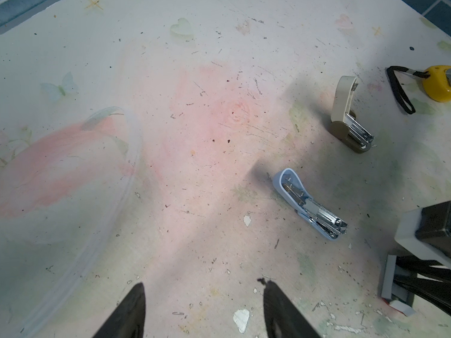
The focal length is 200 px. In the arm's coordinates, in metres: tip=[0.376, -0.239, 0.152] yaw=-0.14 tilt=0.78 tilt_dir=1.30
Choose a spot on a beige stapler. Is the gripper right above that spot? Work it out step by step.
Beige stapler: at (346, 113)
Where the gripper would land: (185, 264)
Error right in the picture ≈ 0.209 m
Error up in the picture ≈ 0.174 m
Picture right, in the arm's axes = (cos(yaw), sin(yaw)) = (cos(-0.14), sin(-0.14)) = (0.990, -0.140)
Picture up, in the arm's axes = (-sin(yaw), cos(yaw)) = (0.140, 0.990)
Move = error right · picture right + error up · picture up = 0.209 · (0.990, -0.140) + 0.174 · (0.140, 0.990) = (0.231, 0.143) m
New position = tip + move = (0.376, -0.239) + (0.231, 0.143) = (0.607, -0.096) m
Distance to move = √(0.231² + 0.143²) = 0.272 m
Lined up (within 0.02 m)? 0.272 ≥ 0.02, so no
